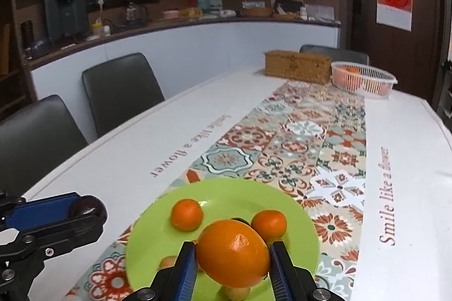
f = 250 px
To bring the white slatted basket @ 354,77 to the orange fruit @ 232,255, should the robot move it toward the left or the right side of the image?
left
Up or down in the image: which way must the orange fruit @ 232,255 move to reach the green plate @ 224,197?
up
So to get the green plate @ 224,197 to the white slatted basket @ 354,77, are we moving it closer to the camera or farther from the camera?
farther
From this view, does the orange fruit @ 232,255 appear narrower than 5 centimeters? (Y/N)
Y
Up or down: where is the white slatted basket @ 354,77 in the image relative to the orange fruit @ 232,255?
up
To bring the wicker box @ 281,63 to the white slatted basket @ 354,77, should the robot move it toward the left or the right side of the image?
right
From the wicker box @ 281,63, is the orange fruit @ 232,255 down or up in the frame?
down
